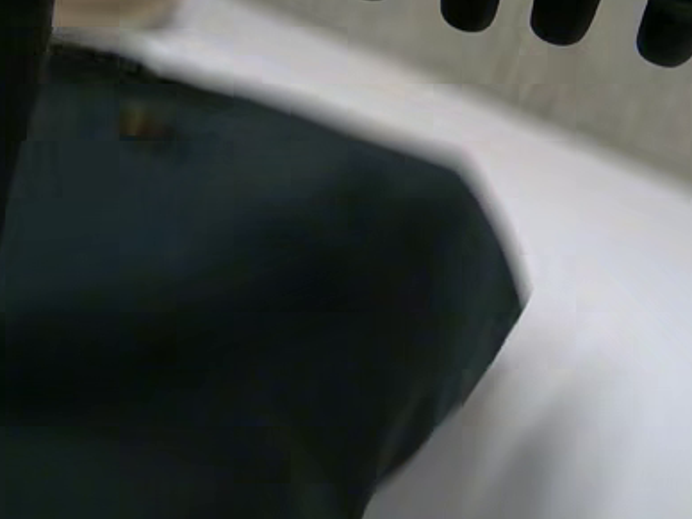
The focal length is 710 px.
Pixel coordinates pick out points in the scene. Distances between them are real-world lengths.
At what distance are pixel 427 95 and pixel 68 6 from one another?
0.320 m

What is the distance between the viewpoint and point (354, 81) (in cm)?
64.4

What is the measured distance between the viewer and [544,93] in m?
0.631

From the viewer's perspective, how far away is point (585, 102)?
612 mm

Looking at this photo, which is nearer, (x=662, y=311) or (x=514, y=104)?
(x=662, y=311)

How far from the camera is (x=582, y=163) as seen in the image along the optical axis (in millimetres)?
596

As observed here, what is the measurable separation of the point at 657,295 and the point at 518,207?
103mm

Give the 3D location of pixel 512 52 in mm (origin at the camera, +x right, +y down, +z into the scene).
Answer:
(150, -186, 637)

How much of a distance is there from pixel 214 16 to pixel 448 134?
31.2 centimetres

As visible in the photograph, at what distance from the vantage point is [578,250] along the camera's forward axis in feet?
1.381

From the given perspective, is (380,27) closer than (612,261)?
No

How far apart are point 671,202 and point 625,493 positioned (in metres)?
0.372

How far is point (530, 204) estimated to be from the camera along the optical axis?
46.8 centimetres

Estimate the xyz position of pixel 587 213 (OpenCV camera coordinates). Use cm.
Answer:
(16.6, -3.2, 48.5)

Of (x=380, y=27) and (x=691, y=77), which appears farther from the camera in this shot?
(x=380, y=27)

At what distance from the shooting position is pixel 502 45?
0.641 meters

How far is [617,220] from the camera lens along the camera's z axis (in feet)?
1.607
